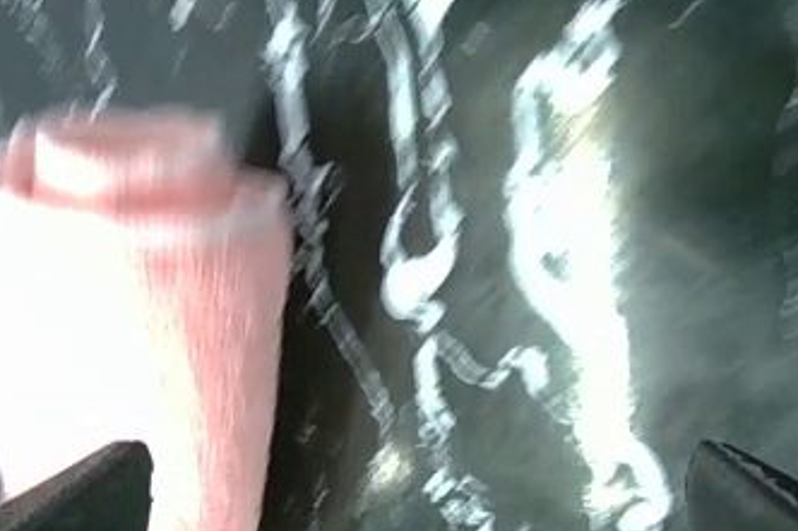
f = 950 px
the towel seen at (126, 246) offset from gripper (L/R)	2.5 inches left
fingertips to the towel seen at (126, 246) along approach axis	2.6 inches
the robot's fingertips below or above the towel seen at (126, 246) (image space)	below
